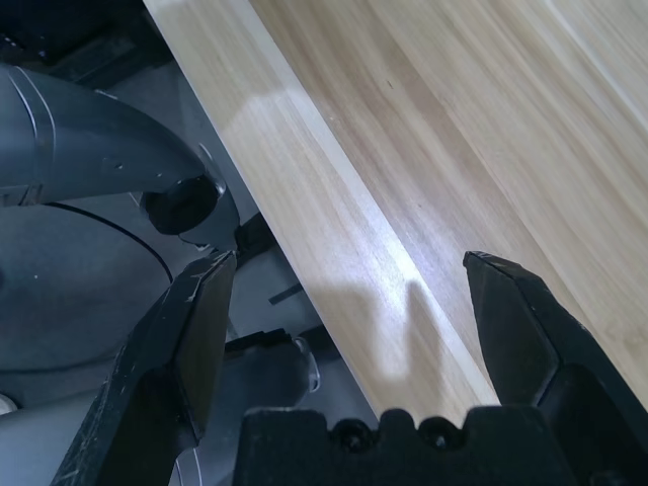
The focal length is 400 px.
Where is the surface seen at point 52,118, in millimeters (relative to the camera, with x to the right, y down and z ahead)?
(-195, -88, 288)

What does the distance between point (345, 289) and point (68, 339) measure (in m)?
0.905

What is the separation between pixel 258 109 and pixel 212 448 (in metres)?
0.222

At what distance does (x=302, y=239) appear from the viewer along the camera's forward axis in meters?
0.204

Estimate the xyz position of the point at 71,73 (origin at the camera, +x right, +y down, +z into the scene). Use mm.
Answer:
(-517, -347, 824)

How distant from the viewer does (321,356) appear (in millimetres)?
727

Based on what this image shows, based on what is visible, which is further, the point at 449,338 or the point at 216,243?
the point at 216,243

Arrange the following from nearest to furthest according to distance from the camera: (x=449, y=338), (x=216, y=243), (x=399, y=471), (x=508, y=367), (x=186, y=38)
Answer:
(x=399, y=471), (x=508, y=367), (x=449, y=338), (x=186, y=38), (x=216, y=243)

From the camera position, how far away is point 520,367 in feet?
0.299

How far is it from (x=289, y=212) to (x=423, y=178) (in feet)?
0.231

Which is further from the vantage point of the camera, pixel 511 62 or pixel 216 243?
pixel 216 243

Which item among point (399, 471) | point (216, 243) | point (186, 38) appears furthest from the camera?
point (216, 243)

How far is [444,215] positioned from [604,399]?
0.447 ft

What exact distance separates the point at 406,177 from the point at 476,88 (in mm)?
61

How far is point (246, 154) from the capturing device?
215 millimetres

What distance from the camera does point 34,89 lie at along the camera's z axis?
0.283 meters

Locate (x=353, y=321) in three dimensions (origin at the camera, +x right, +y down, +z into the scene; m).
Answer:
(0.016, 0.039, 0.194)

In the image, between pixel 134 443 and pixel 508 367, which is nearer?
pixel 134 443

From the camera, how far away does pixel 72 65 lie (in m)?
0.827

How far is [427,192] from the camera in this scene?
202 mm

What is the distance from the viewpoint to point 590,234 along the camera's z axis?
191 millimetres

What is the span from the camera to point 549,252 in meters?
0.191

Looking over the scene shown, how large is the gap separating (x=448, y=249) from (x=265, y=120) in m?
0.117
